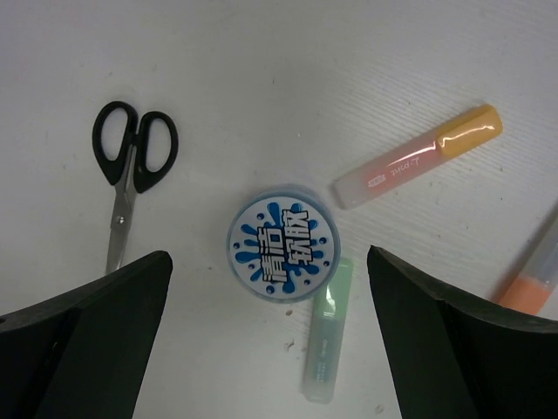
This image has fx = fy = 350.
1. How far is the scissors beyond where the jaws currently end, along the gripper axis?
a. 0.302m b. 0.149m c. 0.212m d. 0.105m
d
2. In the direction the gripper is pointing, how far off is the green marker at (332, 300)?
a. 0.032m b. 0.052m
a
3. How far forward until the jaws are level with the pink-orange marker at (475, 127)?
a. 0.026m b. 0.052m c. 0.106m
c
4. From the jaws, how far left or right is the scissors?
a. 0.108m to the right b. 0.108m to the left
b
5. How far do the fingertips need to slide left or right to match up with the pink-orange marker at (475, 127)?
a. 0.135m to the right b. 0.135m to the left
a
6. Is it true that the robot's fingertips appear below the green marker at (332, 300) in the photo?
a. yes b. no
b
